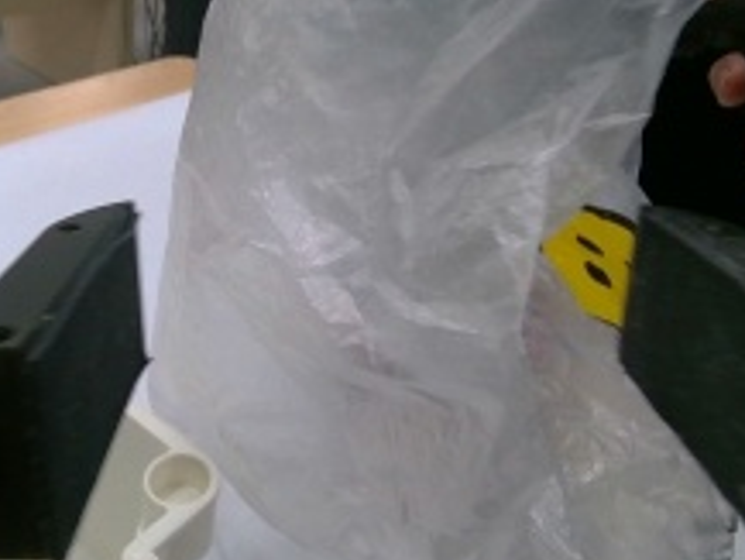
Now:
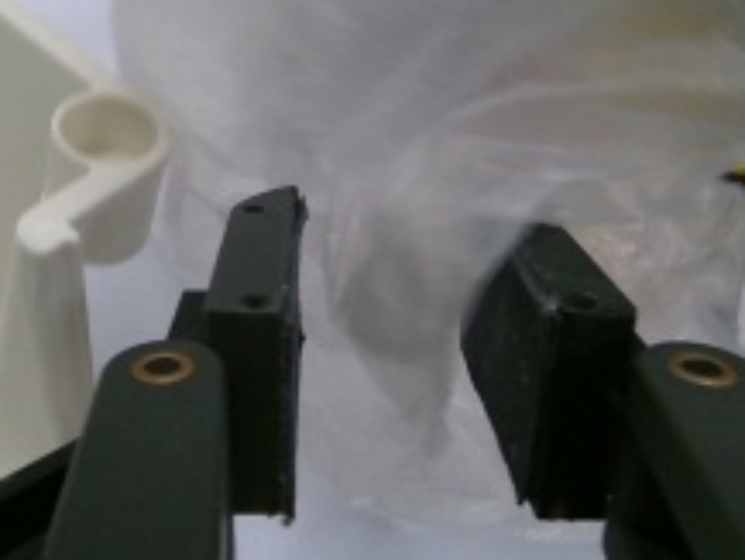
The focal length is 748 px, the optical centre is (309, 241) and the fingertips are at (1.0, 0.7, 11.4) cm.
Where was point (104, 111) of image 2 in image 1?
[178, 465]
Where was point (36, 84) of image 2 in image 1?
[136, 445]
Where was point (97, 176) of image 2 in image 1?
[173, 514]
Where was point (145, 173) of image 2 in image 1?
[204, 506]
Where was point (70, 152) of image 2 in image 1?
[155, 500]
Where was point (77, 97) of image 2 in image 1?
[160, 458]
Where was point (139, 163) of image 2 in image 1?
[200, 500]
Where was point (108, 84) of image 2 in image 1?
[180, 444]
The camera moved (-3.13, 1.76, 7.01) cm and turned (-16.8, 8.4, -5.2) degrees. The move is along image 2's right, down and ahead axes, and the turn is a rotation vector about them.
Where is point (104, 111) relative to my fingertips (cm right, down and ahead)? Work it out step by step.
Same point in image 1: (178, 465)
Lens distortion: small
Without the rotation = (178, 465) rotated by (16.8, -8.4, 5.2) degrees = (58, 226)
Parallax in y = 226 - 111 = 115 px
Pixels from centre = 226 - 241 = -15 px
Depth = (focal length * move down - pixels from centre * move ahead) / parallax = (748 * 1.76 - (-15) * 7.01) / 115 = (1316.48 - (-105.15)) / 115 = 1421.63 / 115 = 12.4 cm
Right of the camera = (x - centre x) * depth / focal length = (104 - 309) * 12.4 / 748 = -3.4 cm
Down from the camera = (y - centre y) * depth / focal length = (111 - 241) * 12.4 / 748 = -2.2 cm
Offset = (right, down, depth) - fingertips = (-3.4, -2.2, 12.4) - (1.0, 0.7, 11.4) = (-4.4, -2.9, 1.0) cm
Between the fingers? no
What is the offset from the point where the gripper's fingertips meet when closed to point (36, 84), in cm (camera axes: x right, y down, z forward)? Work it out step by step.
Same point in image 1: (136, 445)
Lens distortion: small
Without the rotation = (136, 445) rotated by (16.8, -8.4, 5.2) degrees = (15, 203)
Parallax in y = 203 - 84 = 119 px
Pixels from centre = 203 - 241 = -38 px
Depth = (focal length * move down - pixels from centre * move ahead) / parallax = (748 * 1.76 - (-38) * 7.01) / 119 = (1316.48 - (-266.38)) / 119 = 1582.86 / 119 = 13.3 cm
Right of the camera = (x - centre x) * depth / focal length = (36 - 309) * 13.3 / 748 = -4.9 cm
Down from the camera = (y - centre y) * depth / focal length = (84 - 241) * 13.3 / 748 = -2.8 cm
Offset = (right, down, depth) - fingertips = (-4.9, -2.8, 13.3) - (1.0, 0.7, 11.4) = (-5.9, -3.5, 1.9) cm
Between the fingers? no
